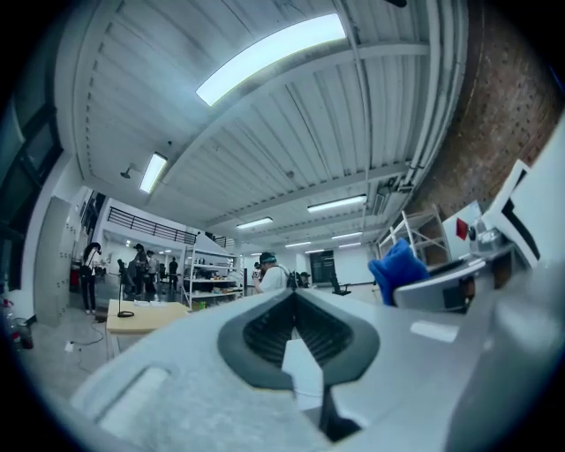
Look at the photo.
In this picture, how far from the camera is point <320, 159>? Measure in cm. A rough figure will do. 190 centimeters.
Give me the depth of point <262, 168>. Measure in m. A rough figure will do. 2.04 meters.
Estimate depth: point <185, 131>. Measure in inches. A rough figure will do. 48 inches.
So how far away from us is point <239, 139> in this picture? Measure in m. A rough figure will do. 1.48 meters.
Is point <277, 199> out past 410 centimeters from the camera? No.
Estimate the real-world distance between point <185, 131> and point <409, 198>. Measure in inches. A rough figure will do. 160 inches.
